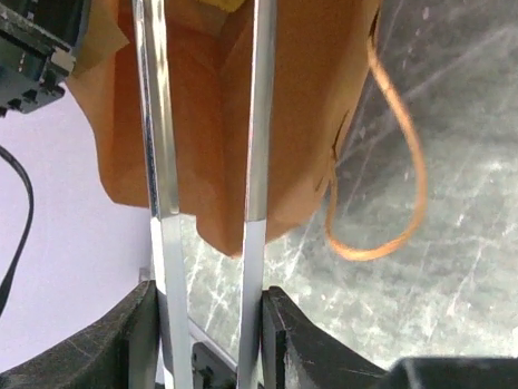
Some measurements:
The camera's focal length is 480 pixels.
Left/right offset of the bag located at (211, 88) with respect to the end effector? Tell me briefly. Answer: That's 0.014 m to the left.
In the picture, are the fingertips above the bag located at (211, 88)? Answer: No.
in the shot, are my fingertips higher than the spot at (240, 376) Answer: Yes.
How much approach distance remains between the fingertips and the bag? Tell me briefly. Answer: Approx. 0.294 m.
